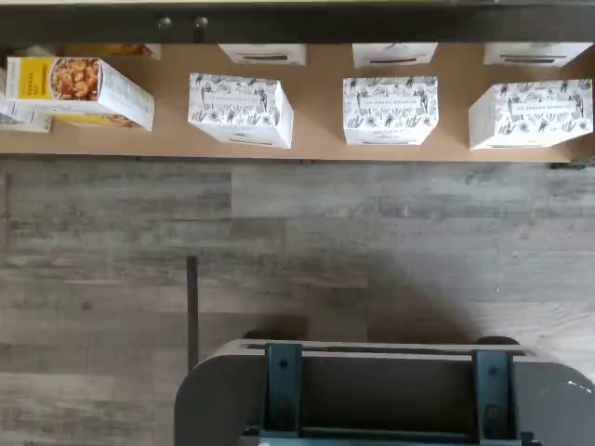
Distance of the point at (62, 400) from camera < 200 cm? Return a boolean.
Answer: true
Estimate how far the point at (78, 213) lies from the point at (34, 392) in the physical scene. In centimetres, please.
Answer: I get 34.9 cm.
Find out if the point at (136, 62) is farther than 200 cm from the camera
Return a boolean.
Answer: false
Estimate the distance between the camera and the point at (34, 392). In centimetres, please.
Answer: I'd estimate 106.3 cm.
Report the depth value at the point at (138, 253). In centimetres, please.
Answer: Somewhere near 103.2 cm.
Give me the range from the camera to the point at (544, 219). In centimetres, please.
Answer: Maybe 95.5 cm.
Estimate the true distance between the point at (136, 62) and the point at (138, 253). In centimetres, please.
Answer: About 33.5 cm, straight-line.
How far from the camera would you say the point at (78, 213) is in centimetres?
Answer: That's 104.5 cm.
